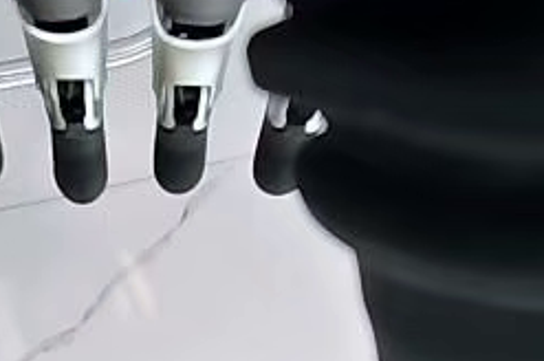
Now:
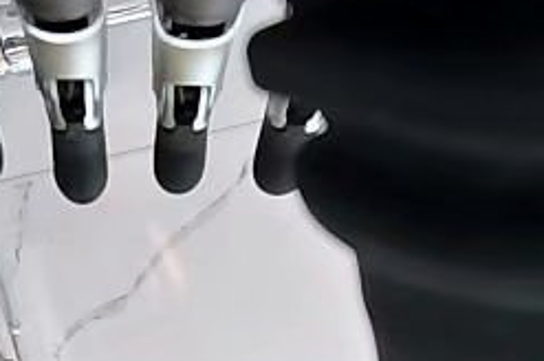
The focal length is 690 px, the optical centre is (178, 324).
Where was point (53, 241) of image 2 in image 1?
[8, 273]
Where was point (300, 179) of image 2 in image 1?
on the gripper
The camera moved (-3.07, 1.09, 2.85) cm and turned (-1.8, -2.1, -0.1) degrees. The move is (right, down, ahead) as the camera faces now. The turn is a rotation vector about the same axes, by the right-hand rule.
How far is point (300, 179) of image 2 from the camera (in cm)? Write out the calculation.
Same point in image 1: it moves with the camera, so can't triangulate
Estimated depth ≈ 6.9 cm
